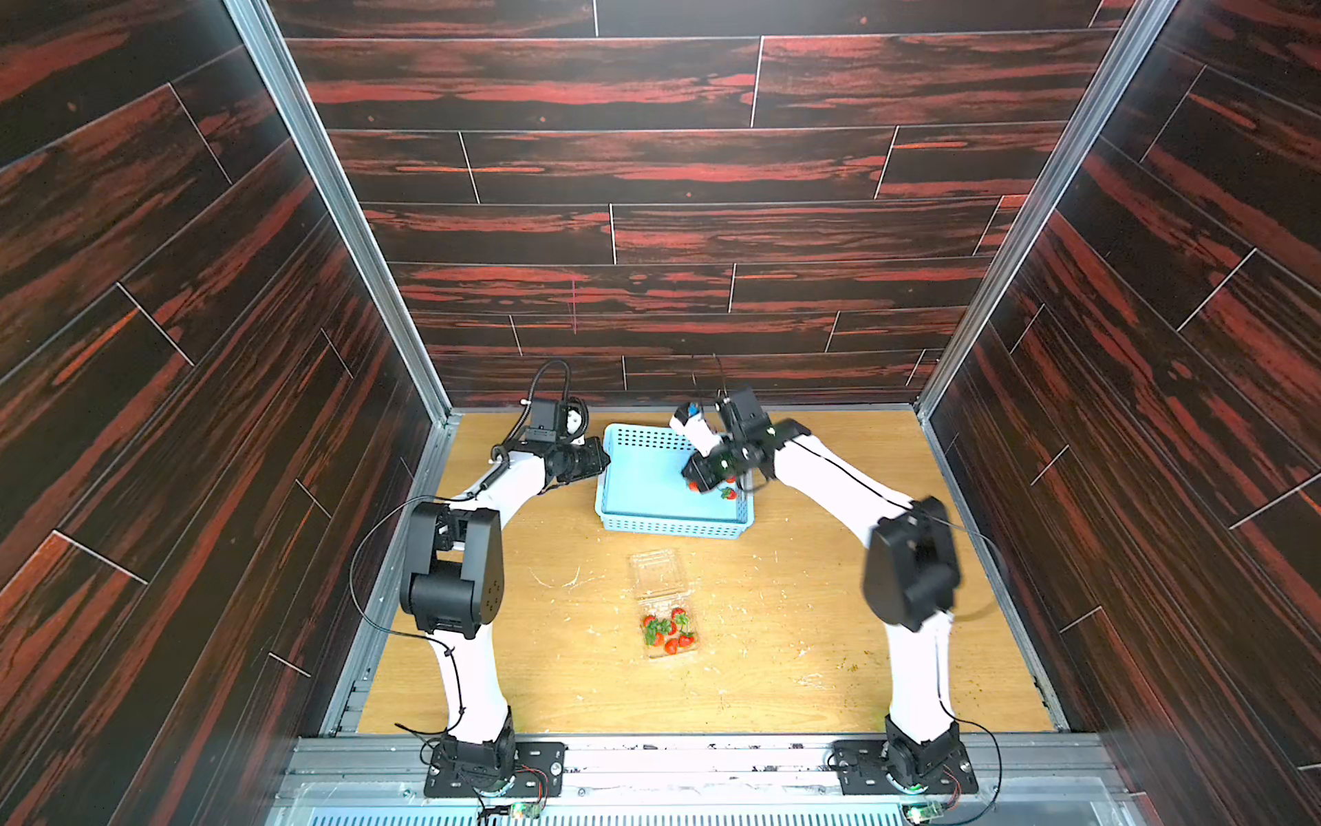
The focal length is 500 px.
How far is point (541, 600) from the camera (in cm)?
92.8
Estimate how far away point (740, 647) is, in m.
0.868
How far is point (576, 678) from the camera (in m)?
0.846
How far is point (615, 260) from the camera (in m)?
0.946
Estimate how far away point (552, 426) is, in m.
0.792
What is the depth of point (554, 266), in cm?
95.8
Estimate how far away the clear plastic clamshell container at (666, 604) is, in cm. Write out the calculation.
True size ~ 20.5 cm
Edges: (653, 549), (678, 658)
Size in the image = sqrt((678 - 653)**2 + (658 - 549)**2) = 112 px
Depth = focal length * true size / size in the image = 500 * 20.5 / 112 = 91.5 cm
